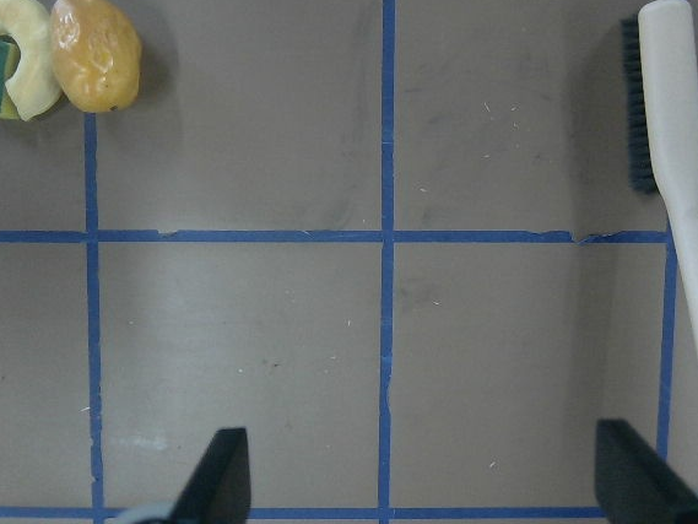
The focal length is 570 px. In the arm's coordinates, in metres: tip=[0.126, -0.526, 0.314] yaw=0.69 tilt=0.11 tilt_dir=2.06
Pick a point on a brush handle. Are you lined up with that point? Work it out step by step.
Brush handle: at (669, 60)
Going straight down, the gripper lands at: (386, 301)
Offset right in the picture ~ 0.208 m
Offset up in the picture ~ 0.176 m
Picture right, in the arm's axes = (cos(yaw), sin(yaw)) = (cos(0.69), sin(0.69)) = (0.771, 0.637)
Picture up, in the arm's axes = (-sin(yaw), cos(yaw)) = (-0.637, 0.771)
Move = offset right * picture right + offset up * picture up = 0.208 * (0.771, 0.637) + 0.176 * (-0.637, 0.771) = (0.048, 0.268) m
New position = tip + move = (0.126, -0.526) + (0.048, 0.268) = (0.174, -0.258) m
Distance to move = sqrt(0.048**2 + 0.268**2) = 0.272 m
Lined up (within 0.02 m)? 0.272 >= 0.02, so no
